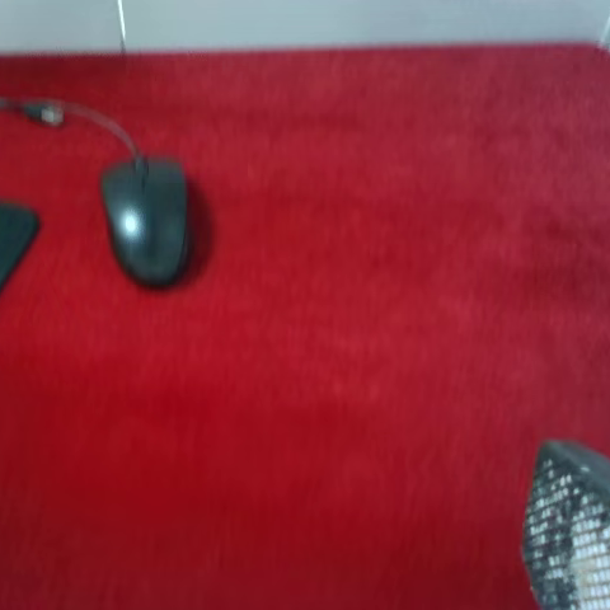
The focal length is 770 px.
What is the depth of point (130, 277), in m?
0.493
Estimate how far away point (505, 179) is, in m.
0.550
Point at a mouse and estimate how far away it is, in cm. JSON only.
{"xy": [144, 189], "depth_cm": 49.9}
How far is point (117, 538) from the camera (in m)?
0.396
